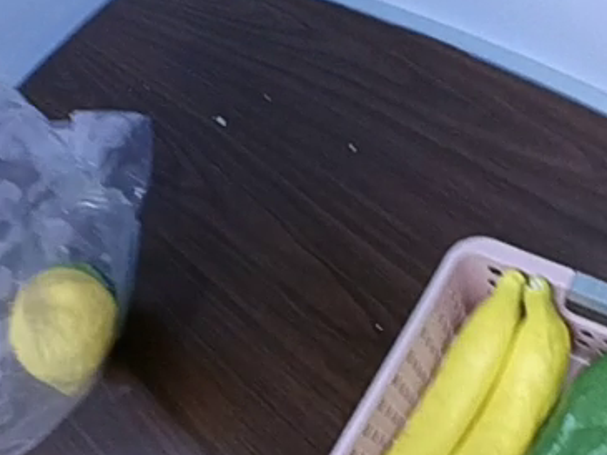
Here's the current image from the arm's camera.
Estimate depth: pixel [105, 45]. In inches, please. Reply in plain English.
It's roughly 25.8 inches from the lens.

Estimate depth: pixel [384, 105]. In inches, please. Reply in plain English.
18.2 inches, roughly.

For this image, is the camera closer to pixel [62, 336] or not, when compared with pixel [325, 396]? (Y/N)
Y

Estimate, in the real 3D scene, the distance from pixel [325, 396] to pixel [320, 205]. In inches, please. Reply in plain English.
Just about 5.8 inches.

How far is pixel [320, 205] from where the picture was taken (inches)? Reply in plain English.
Estimated at 17.0 inches.

